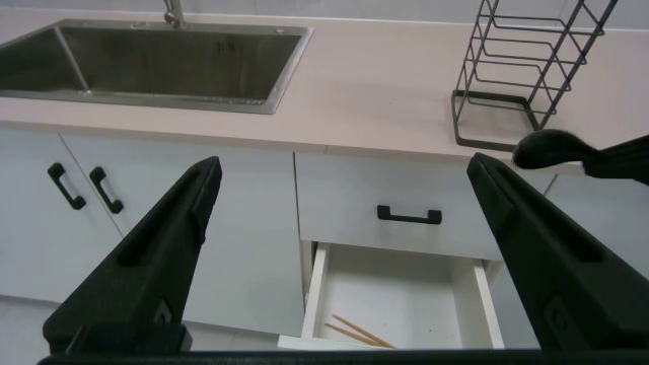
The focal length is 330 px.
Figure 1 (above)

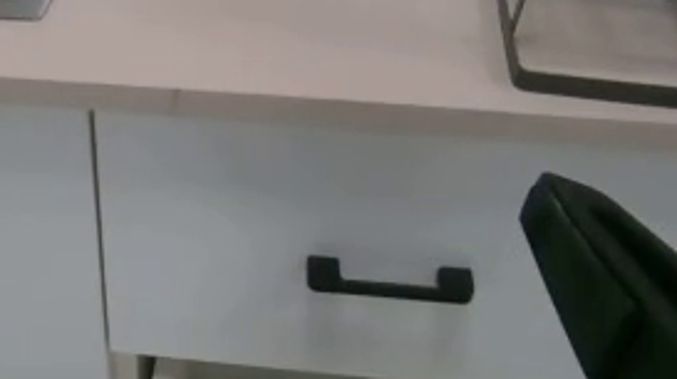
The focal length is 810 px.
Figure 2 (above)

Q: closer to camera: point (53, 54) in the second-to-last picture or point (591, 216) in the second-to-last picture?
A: It looks like point (591, 216) in the second-to-last picture is nearer.
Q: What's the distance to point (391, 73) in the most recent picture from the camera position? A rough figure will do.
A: I'd say 45 cm.
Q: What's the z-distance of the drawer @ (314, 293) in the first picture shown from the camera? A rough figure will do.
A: The depth is 58 cm.
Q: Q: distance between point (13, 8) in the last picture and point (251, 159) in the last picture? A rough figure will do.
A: It comes to 17 cm.
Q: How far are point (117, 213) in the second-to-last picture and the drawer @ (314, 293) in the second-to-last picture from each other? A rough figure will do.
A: Approximately 39 cm.
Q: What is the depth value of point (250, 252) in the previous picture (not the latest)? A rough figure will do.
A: Maybe 65 cm.
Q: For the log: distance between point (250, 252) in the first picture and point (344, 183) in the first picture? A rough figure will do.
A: About 26 cm.
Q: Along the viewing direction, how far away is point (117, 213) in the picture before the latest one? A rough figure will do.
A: The camera is 60 cm from point (117, 213) in the picture before the latest one.
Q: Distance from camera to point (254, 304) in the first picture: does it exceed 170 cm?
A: No.
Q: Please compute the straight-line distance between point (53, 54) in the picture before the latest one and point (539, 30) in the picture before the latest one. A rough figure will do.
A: That's roughly 125 cm.
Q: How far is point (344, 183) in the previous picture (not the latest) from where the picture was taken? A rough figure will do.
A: Its depth is about 50 cm.
